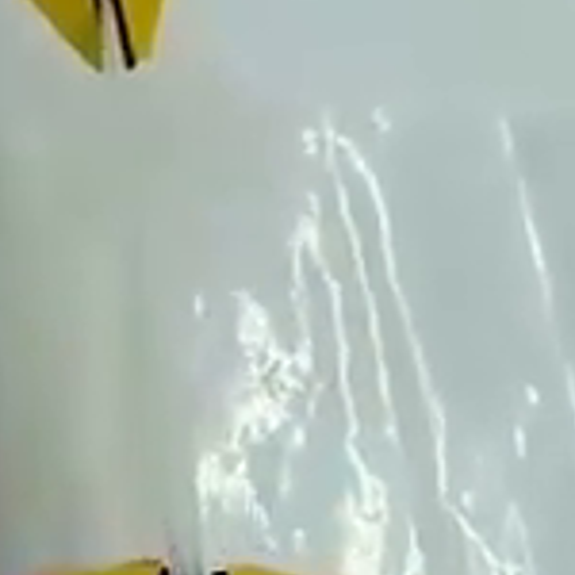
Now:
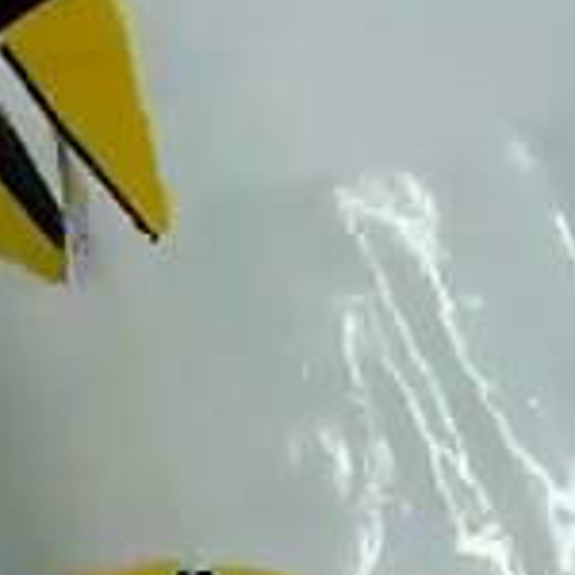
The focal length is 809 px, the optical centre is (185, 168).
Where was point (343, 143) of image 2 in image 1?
[325, 67]
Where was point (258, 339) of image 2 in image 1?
[208, 213]
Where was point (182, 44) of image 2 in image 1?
out of view
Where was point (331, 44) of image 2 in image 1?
out of view
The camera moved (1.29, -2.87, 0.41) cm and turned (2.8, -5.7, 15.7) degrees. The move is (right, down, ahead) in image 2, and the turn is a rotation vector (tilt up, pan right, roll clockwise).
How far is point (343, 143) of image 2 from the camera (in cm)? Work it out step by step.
Same point in image 1: (325, 67)
Lens distortion: small
Without the rotation = (325, 67) rotated by (-2.8, 5.7, -15.7) degrees = (380, 59)
Disparity in y = 59 − 143 = -84 px
Pixels from centre = 59 − 168 = -109 px
Depth = (focal length × move down − pixels from centre × move ahead) ÷ disparity = (809 × (-2.87) − (-109) × 0.41) ÷ (-84) = (-2321.83 − (-44.69)) ÷ (-84) = -2277.14 ÷ (-84) = 27.1 cm
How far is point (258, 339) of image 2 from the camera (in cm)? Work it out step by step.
Same point in image 1: (208, 213)
Lens distortion: small
Without the rotation = (208, 213) rotated by (-2.8, 5.7, -15.7) degrees = (305, 234)
Disparity in y = 234 − 339 = -105 px
Pixels from centre = 234 − 168 = 66 px
Depth = (focal length × move down − pixels from centre × move ahead) ÷ disparity = (809 × (-2.87) − 66 × 0.41) ÷ (-105) = (-2321.83 − 27.06) ÷ (-105) = -2348.89 ÷ (-105) = 22.4 cm
